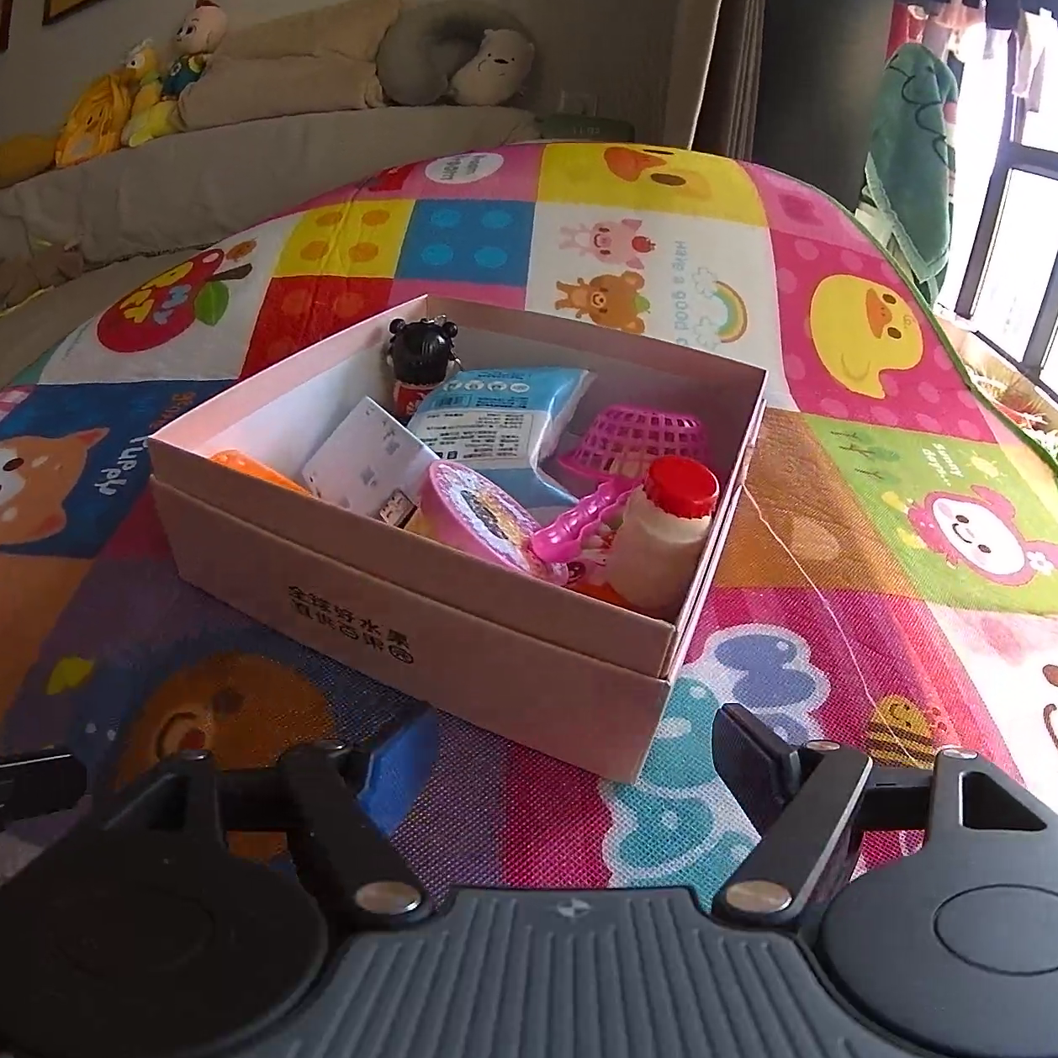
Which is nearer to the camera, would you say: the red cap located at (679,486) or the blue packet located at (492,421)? The red cap
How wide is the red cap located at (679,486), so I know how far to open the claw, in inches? 0.8 inches
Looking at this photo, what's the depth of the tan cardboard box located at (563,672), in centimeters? 16.4 centimeters
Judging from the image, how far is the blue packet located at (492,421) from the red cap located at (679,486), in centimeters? 11.4 centimeters
